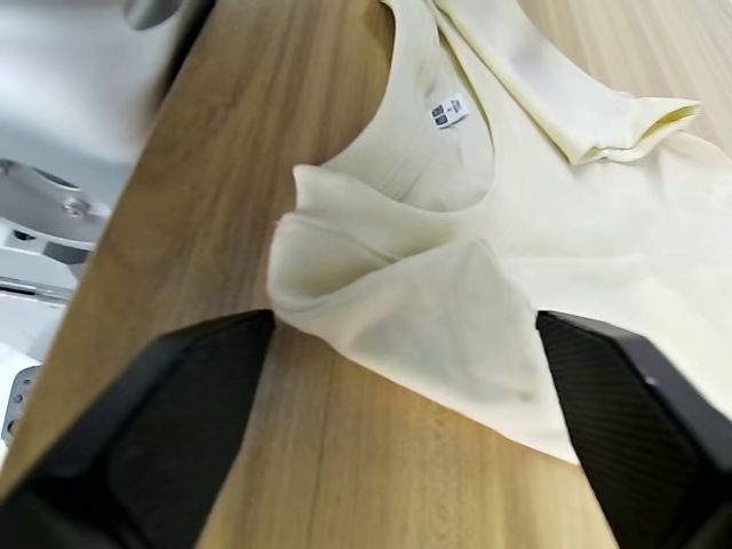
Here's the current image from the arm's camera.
In the depth comparison of point (450,407) and point (594,165), the closer one is point (450,407).
In the depth comparison of point (207,116) and point (603,172), the closer one is point (207,116).
distance from point (390,224) to point (113,269) is roughly 8.8 centimeters
In the real scene, point (498,351) and point (603,172) are separated by 15.9 centimeters, point to point.
From where the picture was taken, point (113,269) is about 10.5 centimeters away.
The depth of point (498,351) is 12.1 centimeters.
